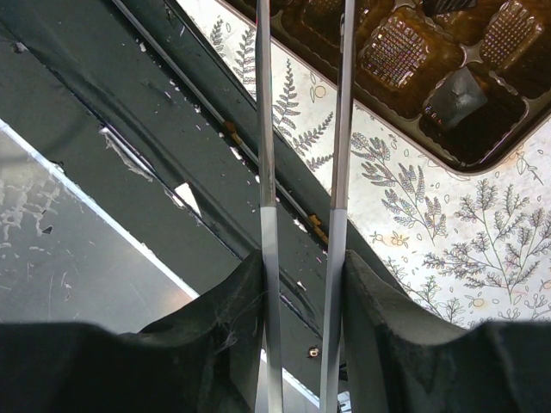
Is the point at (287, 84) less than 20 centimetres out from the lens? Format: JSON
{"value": false}

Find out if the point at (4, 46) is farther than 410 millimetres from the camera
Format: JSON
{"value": false}

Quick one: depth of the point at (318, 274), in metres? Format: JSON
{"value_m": 0.310}

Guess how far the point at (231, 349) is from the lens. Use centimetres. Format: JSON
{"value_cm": 7.4}

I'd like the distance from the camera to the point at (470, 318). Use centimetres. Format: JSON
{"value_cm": 30.9}

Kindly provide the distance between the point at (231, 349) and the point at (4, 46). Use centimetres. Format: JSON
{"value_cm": 27.8}

